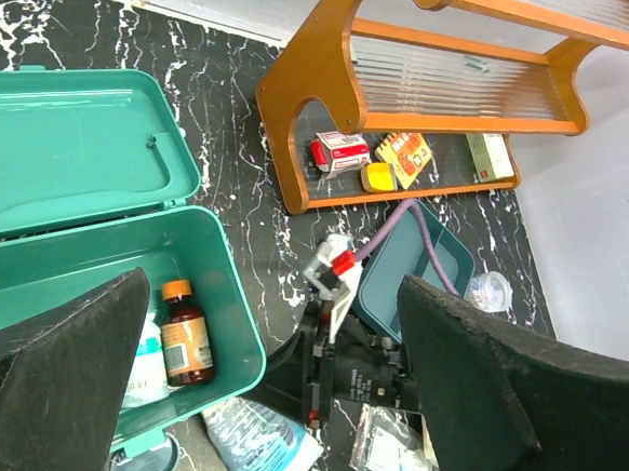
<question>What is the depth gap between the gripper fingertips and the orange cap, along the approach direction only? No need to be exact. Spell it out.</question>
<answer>Fourteen centimetres.</answer>
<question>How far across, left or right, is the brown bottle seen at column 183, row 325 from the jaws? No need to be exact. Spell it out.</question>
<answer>Left by nine centimetres.</answer>
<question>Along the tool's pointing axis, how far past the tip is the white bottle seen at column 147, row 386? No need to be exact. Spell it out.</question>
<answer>Five centimetres.</answer>
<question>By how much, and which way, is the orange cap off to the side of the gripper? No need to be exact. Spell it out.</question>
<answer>Left by ten centimetres.</answer>
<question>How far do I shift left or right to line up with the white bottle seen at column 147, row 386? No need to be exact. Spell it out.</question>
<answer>Left by eleven centimetres.</answer>
